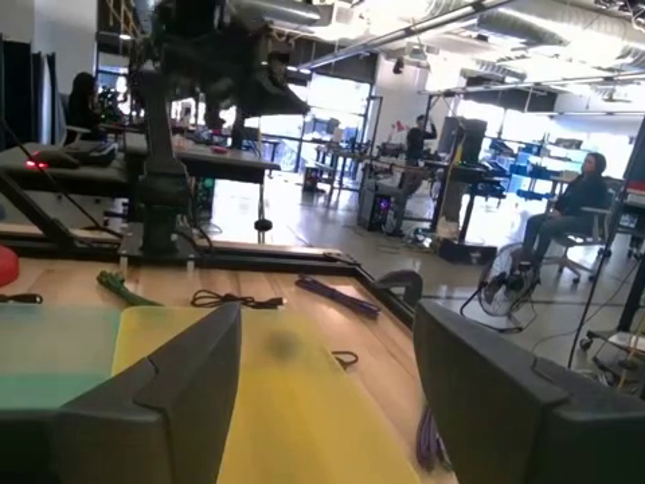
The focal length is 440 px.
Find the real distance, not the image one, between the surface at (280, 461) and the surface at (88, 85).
12 feet
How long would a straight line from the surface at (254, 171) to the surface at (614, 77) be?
17 feet
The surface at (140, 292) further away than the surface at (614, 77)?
No
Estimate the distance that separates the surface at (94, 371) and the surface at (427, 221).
16 feet
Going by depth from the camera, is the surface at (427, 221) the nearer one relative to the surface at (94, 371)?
No
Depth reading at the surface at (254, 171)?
5 feet
